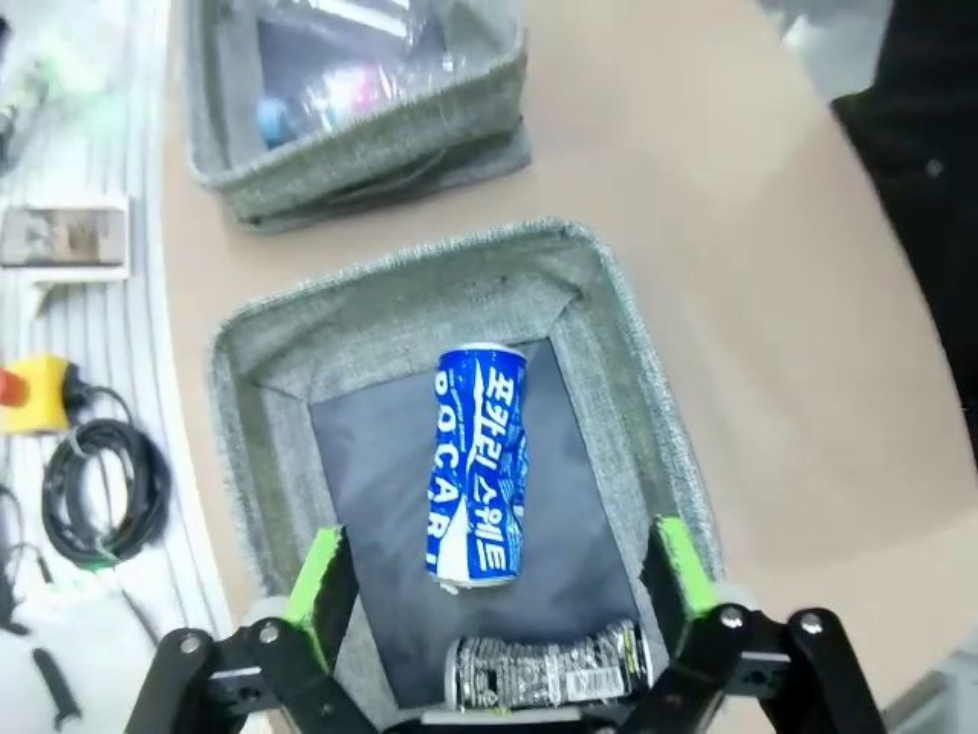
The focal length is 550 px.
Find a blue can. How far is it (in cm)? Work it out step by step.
Pixel: (477, 490)
Opposite edges: (471, 586), (485, 345)
Span in the image = √((485 − 471)² + (586 − 345)²) = 241 px
True span ≈ 12.8 cm
Depth = focal length × true span / span in the image = 550 × 12.8 / 241 = 29.2 cm
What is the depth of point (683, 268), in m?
0.37
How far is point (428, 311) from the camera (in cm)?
33.6
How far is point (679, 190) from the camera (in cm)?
38.1
